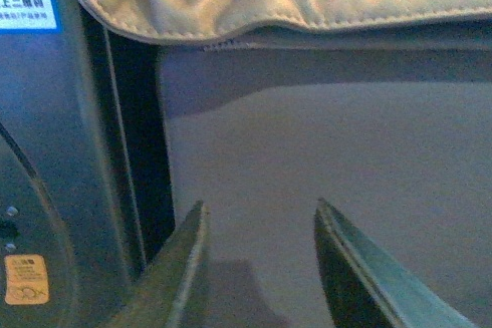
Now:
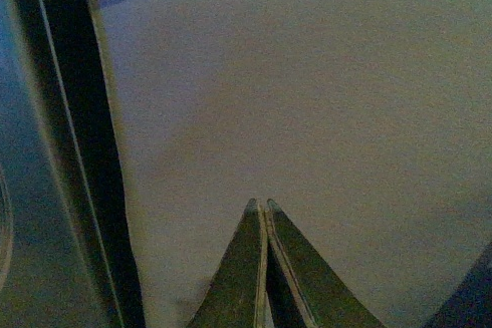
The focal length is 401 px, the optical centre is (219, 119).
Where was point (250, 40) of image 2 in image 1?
[311, 144]
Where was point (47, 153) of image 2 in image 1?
[116, 238]
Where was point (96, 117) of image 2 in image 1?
[155, 196]
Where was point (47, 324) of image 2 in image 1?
out of view
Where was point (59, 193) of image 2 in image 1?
[124, 270]
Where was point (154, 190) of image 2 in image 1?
[207, 261]
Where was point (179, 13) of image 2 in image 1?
[247, 121]
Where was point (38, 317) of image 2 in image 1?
out of view
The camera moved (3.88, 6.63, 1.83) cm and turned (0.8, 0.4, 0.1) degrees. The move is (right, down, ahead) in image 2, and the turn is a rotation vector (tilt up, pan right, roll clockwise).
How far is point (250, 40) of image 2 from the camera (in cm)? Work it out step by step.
Same point in image 1: (311, 144)
Lens distortion: small
Corrected for the turn = (311, 144) rotated by (-0.8, -0.4, -0.1) degrees = (308, 149)
Shift in y = 149 - 40 = 109 px
Pixels from centre = 149 - 119 = 30 px
Depth = (focal length * move down - pixels from centre * move ahead) / shift = (401 * 6.63 - 30 * 1.83) / 109 = (2658.63 - 54.9) / 109 = 2603.73 / 109 = 23.9 cm
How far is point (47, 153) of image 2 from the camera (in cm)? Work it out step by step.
Same point in image 1: (116, 238)
Lens distortion: small
Corrected for the turn = (116, 238) rotated by (-0.8, -0.4, -0.1) degrees = (113, 245)
Shift in y = 245 - 153 = 92 px
Pixels from centre = 245 - 119 = 126 px
Depth = (focal length * move down - pixels from centre * move ahead) / shift = (401 * 6.63 - 126 * 1.83) / 92 = (2658.63 - 230.58) / 92 = 2428.05 / 92 = 26.4 cm
